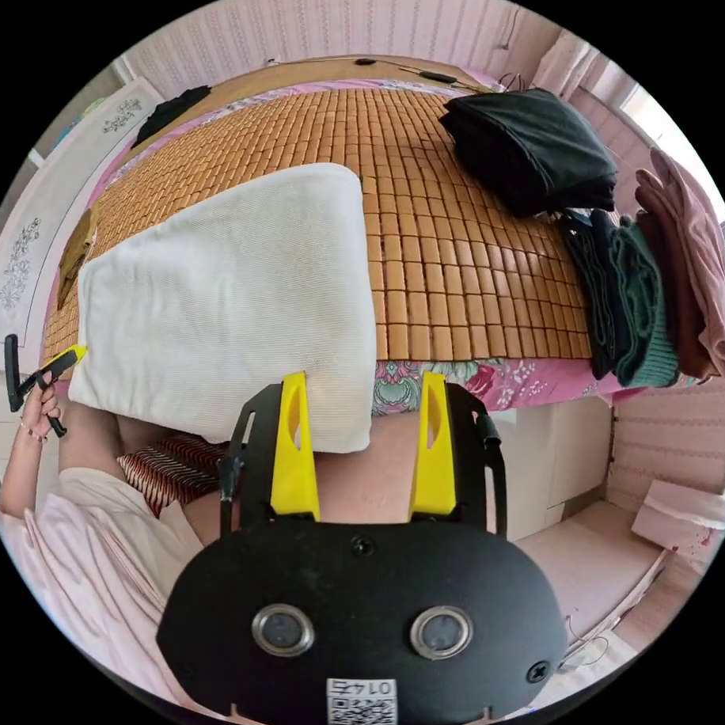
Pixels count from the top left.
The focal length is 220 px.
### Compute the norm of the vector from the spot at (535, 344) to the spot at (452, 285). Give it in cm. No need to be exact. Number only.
14

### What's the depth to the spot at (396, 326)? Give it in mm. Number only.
247

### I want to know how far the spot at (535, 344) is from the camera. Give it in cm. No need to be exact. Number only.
24

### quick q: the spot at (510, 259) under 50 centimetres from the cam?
yes

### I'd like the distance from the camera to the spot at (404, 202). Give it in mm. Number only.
272

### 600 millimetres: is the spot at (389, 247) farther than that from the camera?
no

